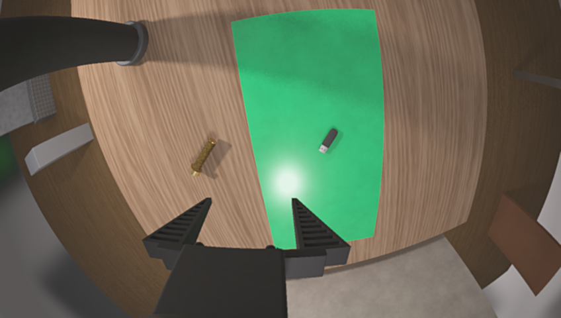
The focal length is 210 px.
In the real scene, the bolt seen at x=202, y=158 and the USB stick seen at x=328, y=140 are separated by 0.224 meters, point to point.
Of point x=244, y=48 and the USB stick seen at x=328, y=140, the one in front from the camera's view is point x=244, y=48.
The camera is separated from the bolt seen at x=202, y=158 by 0.351 meters.
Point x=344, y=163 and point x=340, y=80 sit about 0.149 meters from each other.
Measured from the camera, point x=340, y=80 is 0.310 meters away.
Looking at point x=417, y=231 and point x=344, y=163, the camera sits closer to point x=344, y=163.
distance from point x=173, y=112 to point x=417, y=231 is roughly 0.633 meters
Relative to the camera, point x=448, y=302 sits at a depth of 0.355 meters.
